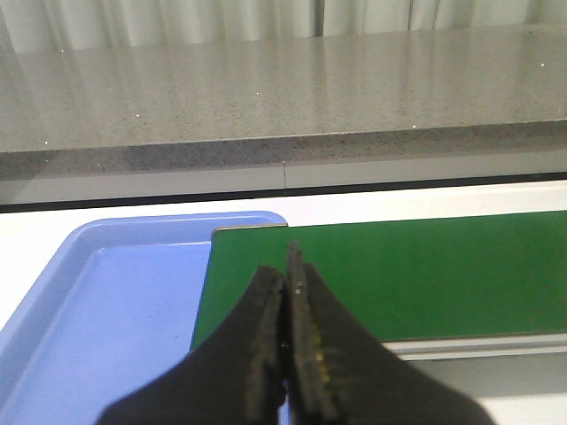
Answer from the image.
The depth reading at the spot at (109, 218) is 541 mm.
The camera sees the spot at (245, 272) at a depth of 388 mm.
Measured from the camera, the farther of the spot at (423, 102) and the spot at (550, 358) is the spot at (423, 102).
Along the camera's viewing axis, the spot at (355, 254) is 401 mm out.
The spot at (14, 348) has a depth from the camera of 385 mm.
